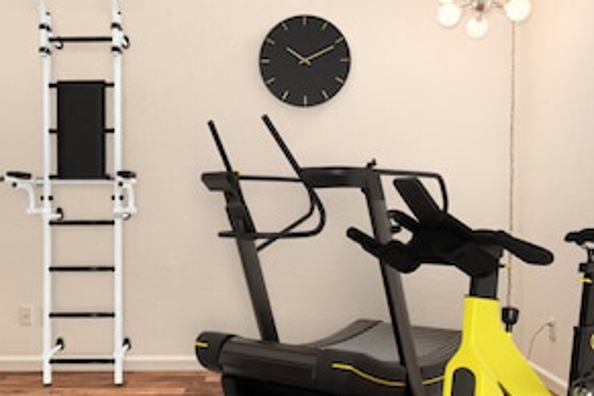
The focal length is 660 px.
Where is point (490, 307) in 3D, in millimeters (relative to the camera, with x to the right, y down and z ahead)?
(505, 288, 1795)

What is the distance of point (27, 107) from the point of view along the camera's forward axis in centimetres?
401

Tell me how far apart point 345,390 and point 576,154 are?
1.80 meters

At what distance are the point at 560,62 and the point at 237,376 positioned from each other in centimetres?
246

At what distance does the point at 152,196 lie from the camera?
407cm

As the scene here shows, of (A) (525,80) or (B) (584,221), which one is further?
(A) (525,80)

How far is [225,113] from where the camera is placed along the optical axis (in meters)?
4.12

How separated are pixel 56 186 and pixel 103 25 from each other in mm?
1058

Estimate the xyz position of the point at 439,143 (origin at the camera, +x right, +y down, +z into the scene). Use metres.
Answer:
(0.88, -0.34, 4.22)

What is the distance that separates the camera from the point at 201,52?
4105 mm

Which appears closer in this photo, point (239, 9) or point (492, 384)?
point (492, 384)

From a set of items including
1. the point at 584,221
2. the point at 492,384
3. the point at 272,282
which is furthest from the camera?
the point at 272,282

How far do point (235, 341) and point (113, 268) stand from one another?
3.64 ft

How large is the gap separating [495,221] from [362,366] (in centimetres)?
176

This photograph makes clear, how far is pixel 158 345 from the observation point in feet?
13.4

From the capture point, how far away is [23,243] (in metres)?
3.99

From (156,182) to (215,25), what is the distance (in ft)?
3.46

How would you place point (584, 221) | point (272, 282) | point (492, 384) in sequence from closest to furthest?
point (492, 384)
point (584, 221)
point (272, 282)

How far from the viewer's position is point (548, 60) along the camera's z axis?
3.94 m

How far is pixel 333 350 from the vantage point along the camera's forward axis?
301 cm

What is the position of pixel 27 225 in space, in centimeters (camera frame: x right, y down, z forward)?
(-169, 17, 400)

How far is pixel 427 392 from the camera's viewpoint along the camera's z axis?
304 centimetres

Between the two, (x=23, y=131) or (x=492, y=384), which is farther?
(x=23, y=131)
